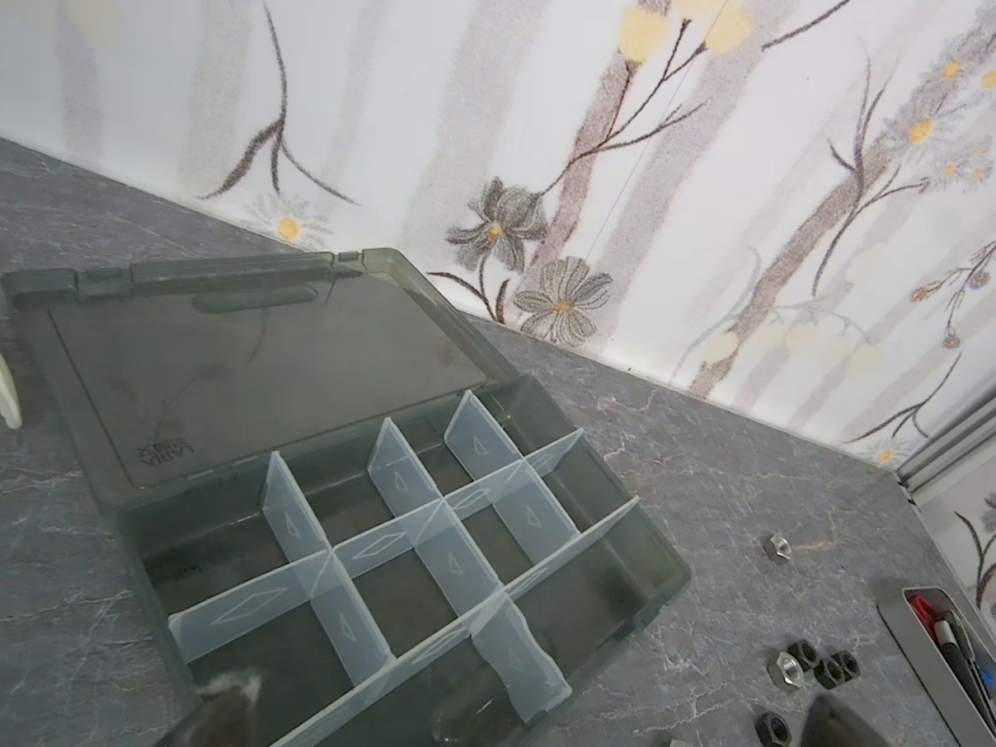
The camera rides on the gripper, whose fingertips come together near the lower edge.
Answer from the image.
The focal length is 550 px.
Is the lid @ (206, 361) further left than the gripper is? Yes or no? Yes.
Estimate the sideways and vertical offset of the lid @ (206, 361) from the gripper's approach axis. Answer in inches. Left by 8.5 in / down by 2.4 in.
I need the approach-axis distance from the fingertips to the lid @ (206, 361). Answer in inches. 11.6 in.
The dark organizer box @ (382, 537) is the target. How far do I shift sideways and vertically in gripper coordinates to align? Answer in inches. Left by 3.0 in / down by 4.6 in.
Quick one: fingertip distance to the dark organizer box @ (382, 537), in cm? 23.6 cm.
